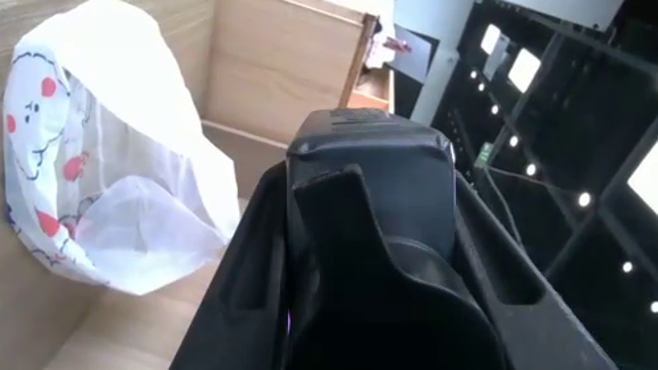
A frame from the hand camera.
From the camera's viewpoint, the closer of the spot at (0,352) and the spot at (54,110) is the spot at (54,110).
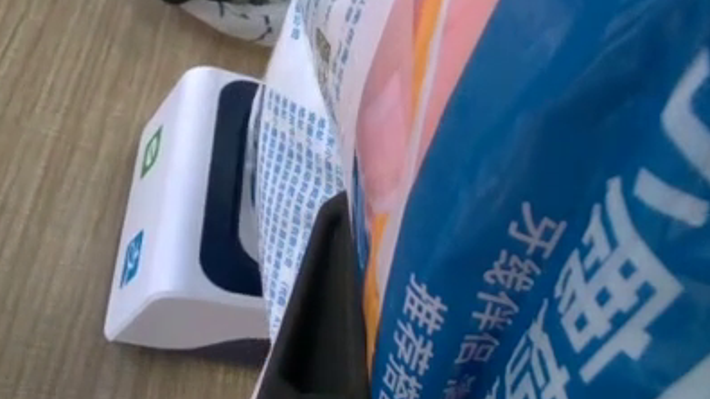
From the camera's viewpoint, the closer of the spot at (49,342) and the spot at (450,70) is the spot at (450,70).
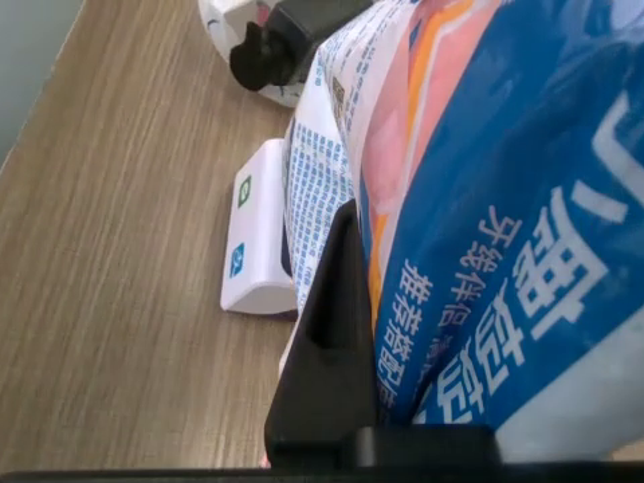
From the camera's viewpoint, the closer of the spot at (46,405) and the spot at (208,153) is the spot at (46,405).
